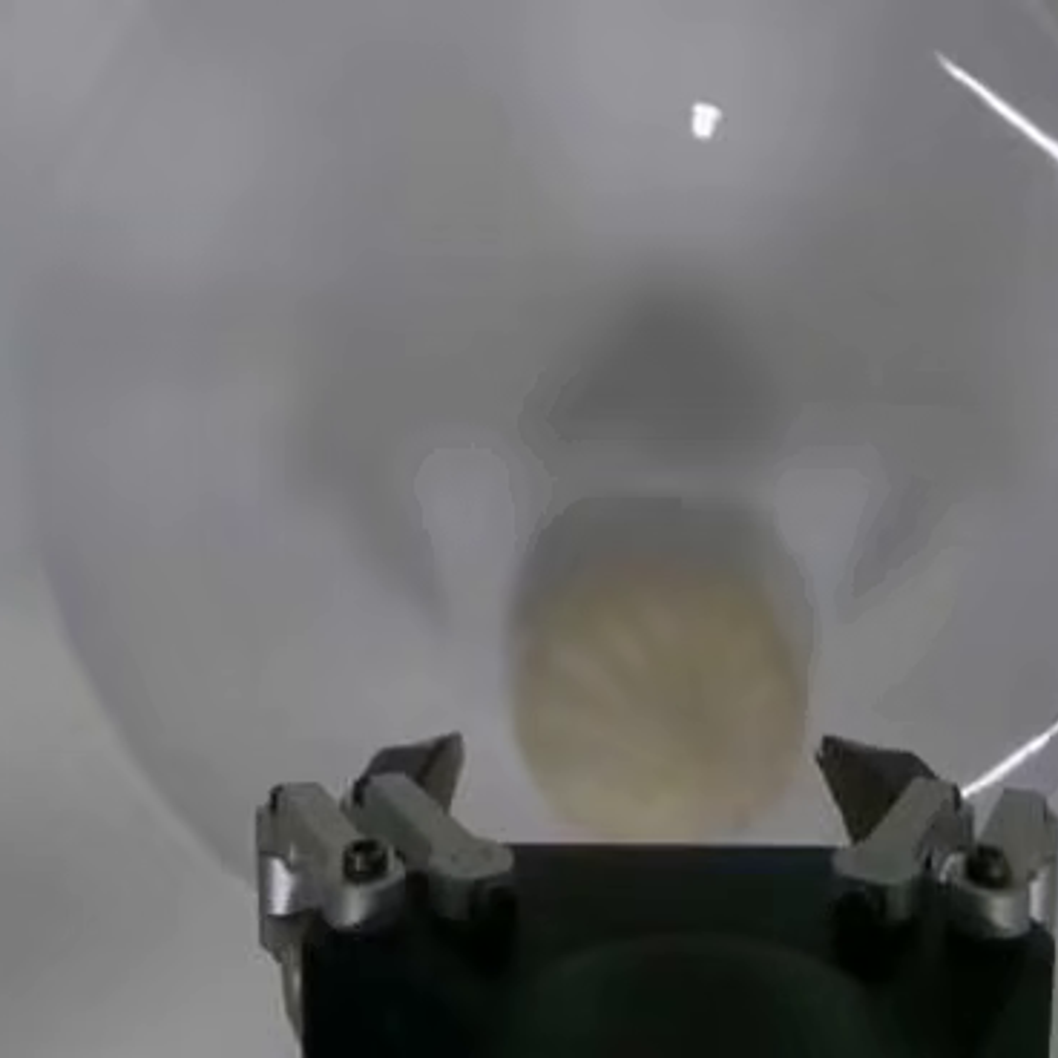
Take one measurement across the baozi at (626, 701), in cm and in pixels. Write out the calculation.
Real size ≈ 8.3 cm
Opposite edges: (516, 701), (803, 701)
Size in the image = 803 - 516 = 287 px
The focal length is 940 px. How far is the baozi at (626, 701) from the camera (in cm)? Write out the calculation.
Distance = focal length · real size / size in the image = 940 · 8.3 / 287 = 27.2 cm
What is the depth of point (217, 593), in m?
0.260
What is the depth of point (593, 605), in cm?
26.7
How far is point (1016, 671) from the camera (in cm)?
27.7
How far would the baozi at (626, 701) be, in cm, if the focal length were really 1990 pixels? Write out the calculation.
Distance = focal length · real size / size in the image = 1990 · 8.3 / 287 = 57.6 cm
